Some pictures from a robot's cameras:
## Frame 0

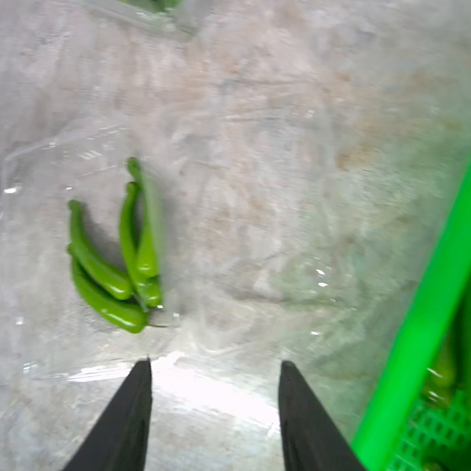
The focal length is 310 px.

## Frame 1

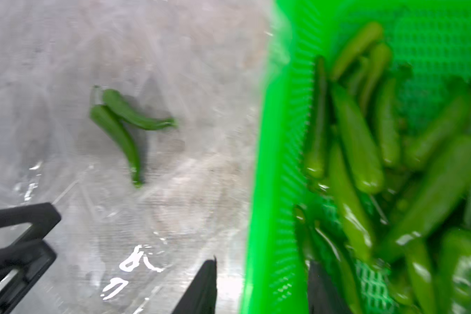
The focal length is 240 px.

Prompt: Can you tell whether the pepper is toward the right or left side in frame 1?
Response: right

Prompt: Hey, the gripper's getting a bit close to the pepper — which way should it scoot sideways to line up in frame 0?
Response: left

